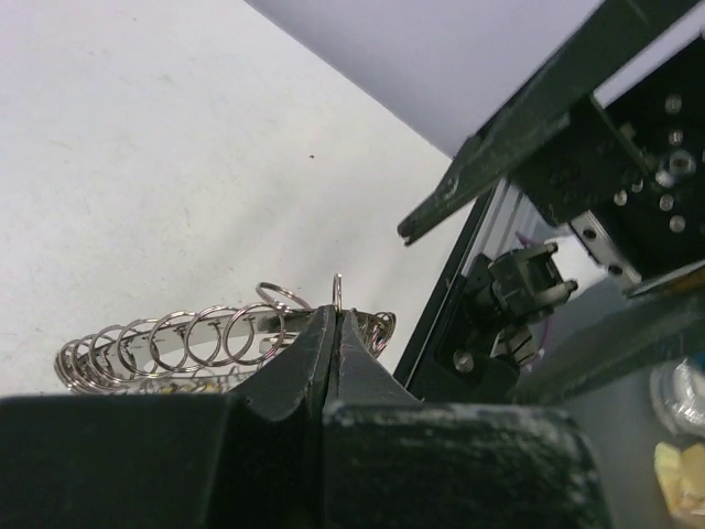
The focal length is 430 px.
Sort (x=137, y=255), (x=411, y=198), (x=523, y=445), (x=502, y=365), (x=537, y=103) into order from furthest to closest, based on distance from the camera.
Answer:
(x=411, y=198), (x=502, y=365), (x=137, y=255), (x=537, y=103), (x=523, y=445)

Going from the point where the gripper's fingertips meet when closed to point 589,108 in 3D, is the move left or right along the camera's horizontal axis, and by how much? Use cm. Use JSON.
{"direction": "right", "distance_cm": 9.3}

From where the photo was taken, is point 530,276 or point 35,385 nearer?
point 35,385

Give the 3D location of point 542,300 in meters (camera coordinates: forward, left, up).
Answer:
(0.462, -0.206, -0.033)

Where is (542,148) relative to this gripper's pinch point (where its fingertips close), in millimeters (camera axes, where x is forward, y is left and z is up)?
(25, -83, 66)

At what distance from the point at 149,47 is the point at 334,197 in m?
0.319

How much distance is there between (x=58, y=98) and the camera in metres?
0.490

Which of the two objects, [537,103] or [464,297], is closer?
[537,103]

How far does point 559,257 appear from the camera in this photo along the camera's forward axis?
467 mm

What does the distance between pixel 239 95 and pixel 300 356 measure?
23.05 inches

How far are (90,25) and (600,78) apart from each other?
2.080ft

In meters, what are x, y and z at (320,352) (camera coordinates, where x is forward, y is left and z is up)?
(0.102, 0.007, -0.019)

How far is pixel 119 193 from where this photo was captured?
0.471m

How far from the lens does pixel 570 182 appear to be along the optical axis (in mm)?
176

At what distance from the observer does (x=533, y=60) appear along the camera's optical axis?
2.038 feet

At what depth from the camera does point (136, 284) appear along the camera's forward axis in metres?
0.436

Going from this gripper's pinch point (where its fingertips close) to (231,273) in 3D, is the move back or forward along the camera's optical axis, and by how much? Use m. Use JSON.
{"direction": "forward", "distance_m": 0.333}

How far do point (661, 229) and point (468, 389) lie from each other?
1.338 feet

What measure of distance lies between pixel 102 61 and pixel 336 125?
0.315 metres

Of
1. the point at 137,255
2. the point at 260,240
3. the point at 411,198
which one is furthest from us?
the point at 411,198

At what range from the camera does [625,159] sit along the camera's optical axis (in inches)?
6.29

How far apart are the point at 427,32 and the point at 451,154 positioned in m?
0.204

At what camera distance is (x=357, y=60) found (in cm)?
74.0

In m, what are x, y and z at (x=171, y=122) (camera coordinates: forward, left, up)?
(0.538, 0.224, 0.183)

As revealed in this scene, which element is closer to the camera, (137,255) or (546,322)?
(137,255)

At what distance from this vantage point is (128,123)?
513mm

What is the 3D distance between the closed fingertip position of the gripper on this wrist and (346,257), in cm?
40.7
